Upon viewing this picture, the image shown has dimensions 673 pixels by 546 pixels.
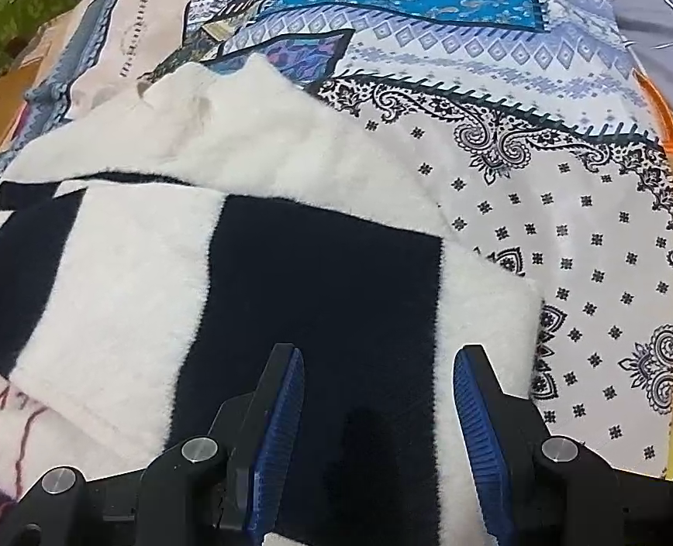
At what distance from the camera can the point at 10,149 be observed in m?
0.543

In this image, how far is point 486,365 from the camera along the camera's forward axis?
0.106m

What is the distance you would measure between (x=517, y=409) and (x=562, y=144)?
21.9cm

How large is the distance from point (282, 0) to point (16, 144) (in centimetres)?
43.4

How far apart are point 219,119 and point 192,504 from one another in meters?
0.240

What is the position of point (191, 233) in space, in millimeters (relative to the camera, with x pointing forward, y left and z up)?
(218, 68, 18)

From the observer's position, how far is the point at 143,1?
1.900 ft

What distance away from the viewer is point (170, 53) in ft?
1.750

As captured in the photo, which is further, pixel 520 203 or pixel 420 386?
pixel 520 203

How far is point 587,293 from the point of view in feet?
0.738

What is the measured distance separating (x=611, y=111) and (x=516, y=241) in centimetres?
12.0

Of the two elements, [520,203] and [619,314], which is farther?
[520,203]

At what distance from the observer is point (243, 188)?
0.816 ft

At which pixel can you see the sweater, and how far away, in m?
(250, 289), 0.200 m

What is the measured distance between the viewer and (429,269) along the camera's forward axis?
20.1 cm

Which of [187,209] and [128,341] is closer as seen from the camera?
[128,341]

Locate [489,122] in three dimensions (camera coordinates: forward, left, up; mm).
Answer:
(261, -89, 88)

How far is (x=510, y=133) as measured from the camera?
10.31 inches
